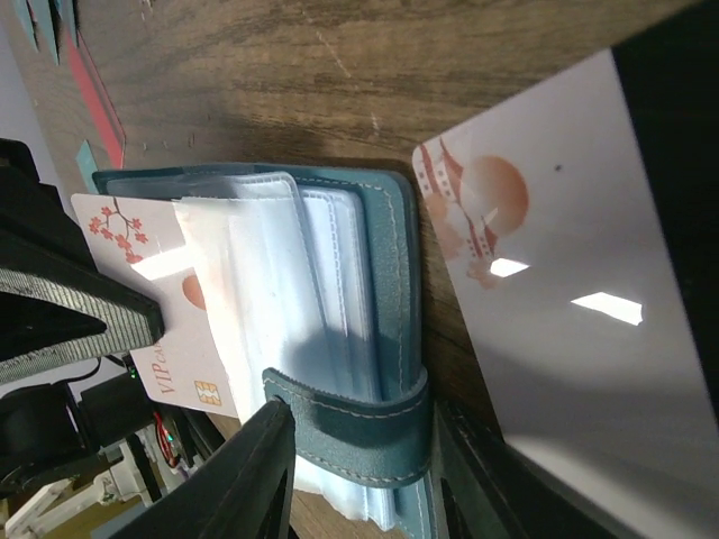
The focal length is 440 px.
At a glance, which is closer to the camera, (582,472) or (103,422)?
(582,472)

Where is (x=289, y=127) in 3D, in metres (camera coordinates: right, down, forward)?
(-0.017, -0.035, 0.108)

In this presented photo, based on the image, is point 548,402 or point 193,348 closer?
point 548,402

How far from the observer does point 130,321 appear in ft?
0.45

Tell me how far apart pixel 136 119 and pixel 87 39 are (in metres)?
0.07

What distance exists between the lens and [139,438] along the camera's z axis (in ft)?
4.32

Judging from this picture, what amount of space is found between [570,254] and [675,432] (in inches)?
1.09

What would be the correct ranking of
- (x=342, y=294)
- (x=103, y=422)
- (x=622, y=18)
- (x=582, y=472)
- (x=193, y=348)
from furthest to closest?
(x=103, y=422)
(x=193, y=348)
(x=342, y=294)
(x=582, y=472)
(x=622, y=18)

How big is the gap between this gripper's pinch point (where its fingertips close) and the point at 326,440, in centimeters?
0.9

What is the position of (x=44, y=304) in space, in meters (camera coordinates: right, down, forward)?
(-0.116, 0.013, 0.160)

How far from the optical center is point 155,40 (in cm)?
15.7

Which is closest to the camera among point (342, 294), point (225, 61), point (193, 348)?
point (342, 294)

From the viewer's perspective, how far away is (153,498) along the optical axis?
1.30 metres

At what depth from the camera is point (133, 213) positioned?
12.1 cm

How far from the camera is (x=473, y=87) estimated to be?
0.07 m

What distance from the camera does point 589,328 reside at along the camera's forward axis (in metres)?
0.06

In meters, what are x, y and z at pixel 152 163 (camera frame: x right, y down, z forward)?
(-0.100, -0.052, 0.213)

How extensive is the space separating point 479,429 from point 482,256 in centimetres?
3.1

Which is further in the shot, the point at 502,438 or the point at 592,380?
the point at 502,438

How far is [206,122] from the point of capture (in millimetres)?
146

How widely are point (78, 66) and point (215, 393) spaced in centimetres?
23.7

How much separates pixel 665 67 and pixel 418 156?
0.04 metres

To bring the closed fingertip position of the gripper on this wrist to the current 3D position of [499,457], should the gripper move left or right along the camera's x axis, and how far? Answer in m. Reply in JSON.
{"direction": "right", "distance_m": 0.020}

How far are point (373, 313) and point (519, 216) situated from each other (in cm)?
4.1

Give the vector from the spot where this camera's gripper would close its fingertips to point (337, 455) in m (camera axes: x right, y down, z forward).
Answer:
(-0.006, 0.007, 0.002)

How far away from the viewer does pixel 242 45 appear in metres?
0.11

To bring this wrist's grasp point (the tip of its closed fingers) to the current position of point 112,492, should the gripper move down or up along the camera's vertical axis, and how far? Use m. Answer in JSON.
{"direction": "down", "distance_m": 0.618}
